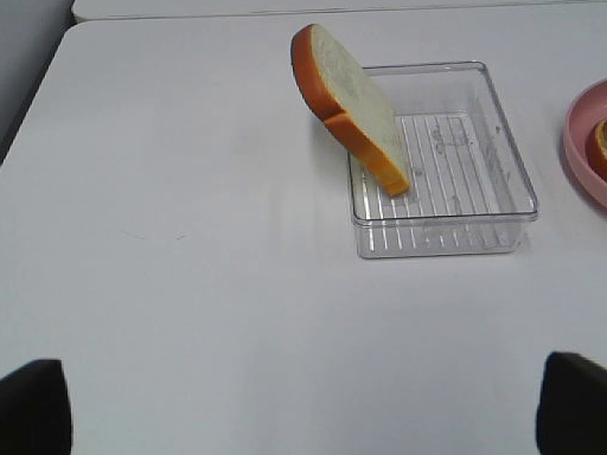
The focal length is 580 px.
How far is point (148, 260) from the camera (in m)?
0.46
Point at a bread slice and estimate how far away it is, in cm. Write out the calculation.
Position in the image: (336, 85)
Endpoints: (293, 37), (407, 171)
Apparent size = sqrt((407 - 293)^2 + (171 - 37)^2) = 176 px
Physical size: about 14.1 cm
Distance from the camera = focal length * physical size / apparent size = 580 * 14.1 / 176 = 46.5 cm
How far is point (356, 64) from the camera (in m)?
0.50
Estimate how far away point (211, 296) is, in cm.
43.7
